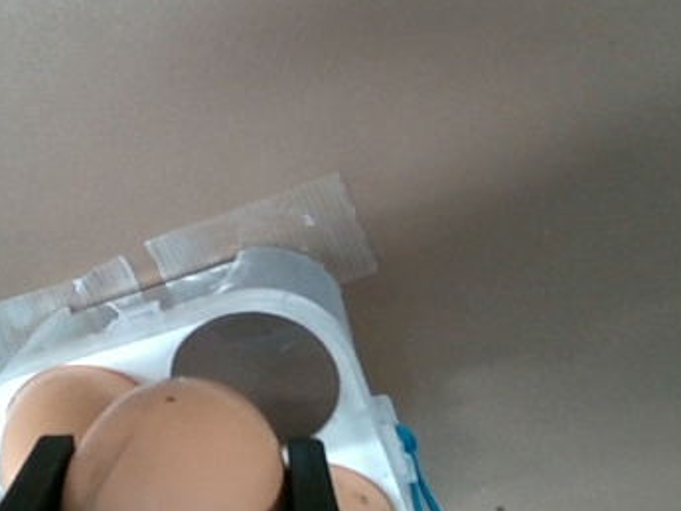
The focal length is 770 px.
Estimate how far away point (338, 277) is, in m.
0.210
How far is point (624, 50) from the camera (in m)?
0.182
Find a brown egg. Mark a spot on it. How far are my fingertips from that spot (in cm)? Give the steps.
Where the fingertips would meet: pixel (183, 480), depth ≈ 16.4 cm
Brown egg: pixel (60, 401), depth ≈ 18.3 cm
Forward = object depth - fingertip depth = 18.3 - 16.4 = 1.9 cm
Right of the fingertips ≈ -3.1 cm
Down from the fingertips ≈ -1.2 cm
Straight-line distance = √(forward² + right² + down²) = √(1.9² + (-3.1)² + (-1.2)²) = 3.8 cm
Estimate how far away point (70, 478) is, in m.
0.142
